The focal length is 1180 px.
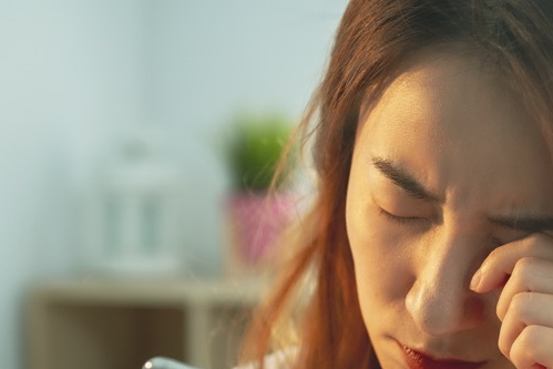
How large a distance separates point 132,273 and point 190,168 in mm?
437

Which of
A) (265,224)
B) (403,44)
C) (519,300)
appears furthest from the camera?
(265,224)

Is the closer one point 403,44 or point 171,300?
point 403,44

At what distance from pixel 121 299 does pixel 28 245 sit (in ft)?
0.82

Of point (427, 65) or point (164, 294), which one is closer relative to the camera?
point (427, 65)

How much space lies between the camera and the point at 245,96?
3021 mm

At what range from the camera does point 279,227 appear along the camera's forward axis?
98.6 inches

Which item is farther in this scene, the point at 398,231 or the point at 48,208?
the point at 48,208

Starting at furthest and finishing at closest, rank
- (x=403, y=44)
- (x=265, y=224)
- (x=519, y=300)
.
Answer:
1. (x=265, y=224)
2. (x=403, y=44)
3. (x=519, y=300)

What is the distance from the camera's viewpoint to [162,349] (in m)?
3.00

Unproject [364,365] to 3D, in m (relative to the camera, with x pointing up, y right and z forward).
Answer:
(-0.19, 0.09, 1.21)

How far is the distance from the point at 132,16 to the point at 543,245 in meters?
2.28

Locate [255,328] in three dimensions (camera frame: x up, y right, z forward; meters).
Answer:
(-0.17, -0.03, 1.41)

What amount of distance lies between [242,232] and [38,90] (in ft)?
1.83

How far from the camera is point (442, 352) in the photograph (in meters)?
0.98

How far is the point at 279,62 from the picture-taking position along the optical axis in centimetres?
298

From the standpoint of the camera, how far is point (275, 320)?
1369 millimetres

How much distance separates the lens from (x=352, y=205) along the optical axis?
3.44 ft

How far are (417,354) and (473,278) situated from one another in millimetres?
107

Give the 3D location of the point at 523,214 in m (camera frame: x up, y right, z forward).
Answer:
(-0.02, 0.20, 0.93)

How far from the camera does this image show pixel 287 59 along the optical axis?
297 cm

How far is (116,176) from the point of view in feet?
9.11

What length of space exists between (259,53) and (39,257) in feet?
2.45
